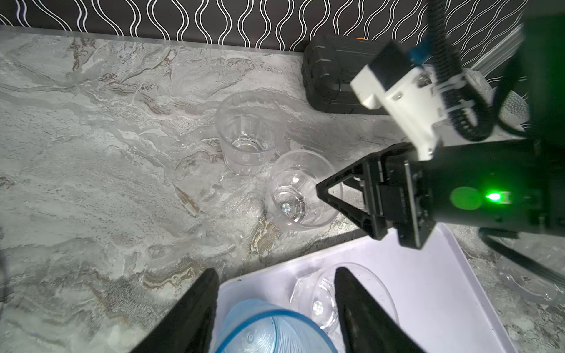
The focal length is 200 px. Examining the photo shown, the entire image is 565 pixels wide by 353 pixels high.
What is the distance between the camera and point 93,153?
0.860 feet

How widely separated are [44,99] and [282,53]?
399mm

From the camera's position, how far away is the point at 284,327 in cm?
11.6

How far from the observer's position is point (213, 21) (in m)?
0.394

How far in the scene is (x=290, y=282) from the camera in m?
0.246

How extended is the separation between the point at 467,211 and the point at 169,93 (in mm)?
391

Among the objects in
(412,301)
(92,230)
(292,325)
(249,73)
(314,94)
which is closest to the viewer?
(292,325)

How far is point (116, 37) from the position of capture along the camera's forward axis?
35.3cm

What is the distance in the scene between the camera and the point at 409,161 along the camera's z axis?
0.158 m

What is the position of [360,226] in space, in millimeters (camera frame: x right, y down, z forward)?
(83, 56, 198)

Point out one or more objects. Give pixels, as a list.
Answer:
- blue glass (268, 330)

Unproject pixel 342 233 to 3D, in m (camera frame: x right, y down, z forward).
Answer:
(0.095, 0.092, 0.292)

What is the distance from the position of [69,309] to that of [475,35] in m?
0.945

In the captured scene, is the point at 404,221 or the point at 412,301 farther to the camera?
the point at 412,301

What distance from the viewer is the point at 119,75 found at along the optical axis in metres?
0.320

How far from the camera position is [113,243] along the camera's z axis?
0.226 m

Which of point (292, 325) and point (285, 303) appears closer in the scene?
point (292, 325)

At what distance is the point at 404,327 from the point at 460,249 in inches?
5.88
